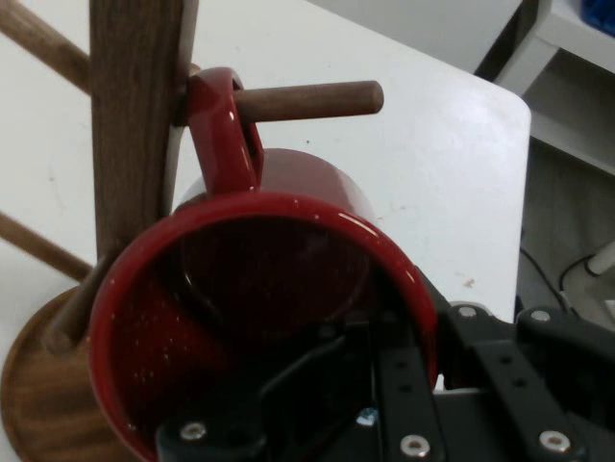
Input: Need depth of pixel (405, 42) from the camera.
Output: About 102.8 centimetres.
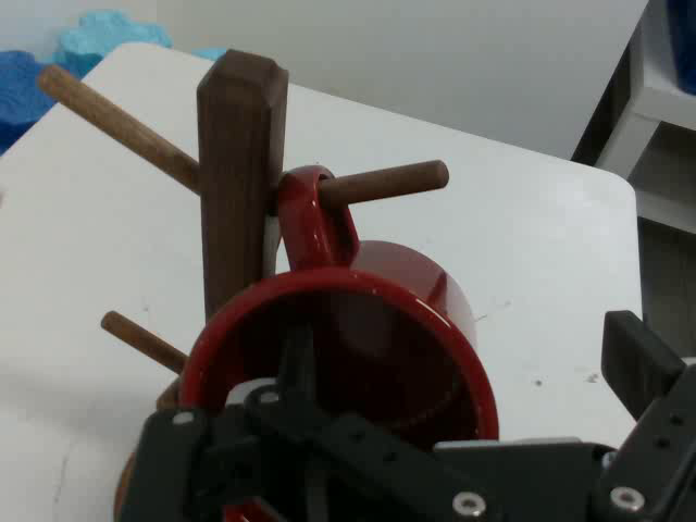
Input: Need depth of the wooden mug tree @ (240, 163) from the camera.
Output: About 18.7 centimetres.
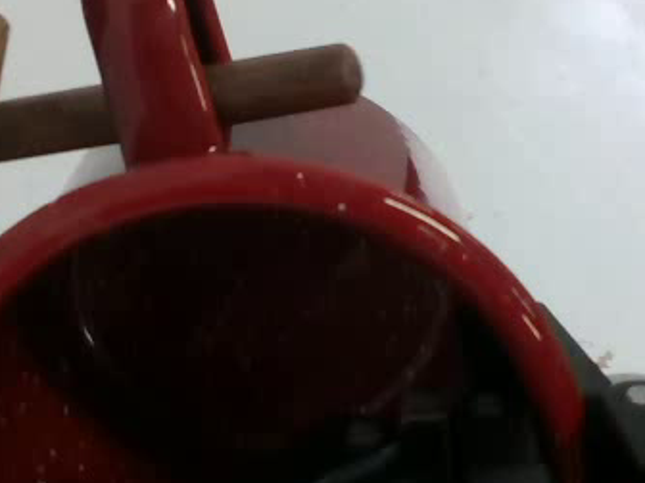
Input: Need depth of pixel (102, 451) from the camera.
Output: About 20.2 centimetres.
